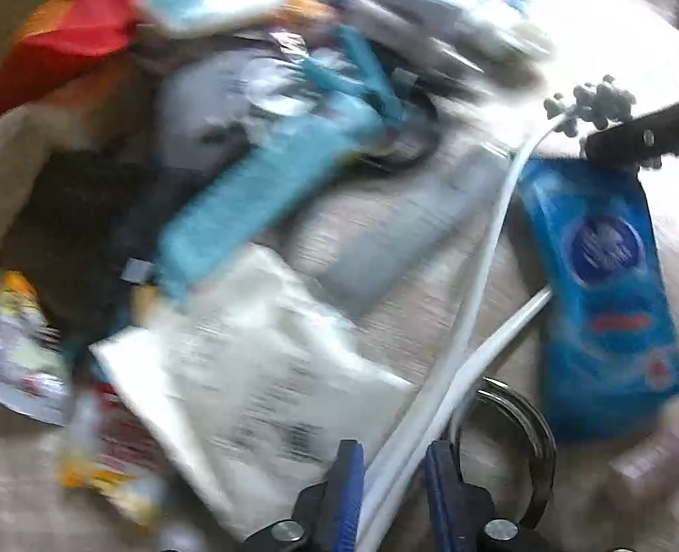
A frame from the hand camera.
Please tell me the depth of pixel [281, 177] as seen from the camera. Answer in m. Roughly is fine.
0.15 m
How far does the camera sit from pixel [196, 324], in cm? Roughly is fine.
14 cm
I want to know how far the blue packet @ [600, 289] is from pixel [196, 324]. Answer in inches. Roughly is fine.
6 in
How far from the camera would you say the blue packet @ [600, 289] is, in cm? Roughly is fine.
12 cm
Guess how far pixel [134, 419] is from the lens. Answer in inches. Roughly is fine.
5 in
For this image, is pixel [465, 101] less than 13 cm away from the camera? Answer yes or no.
no
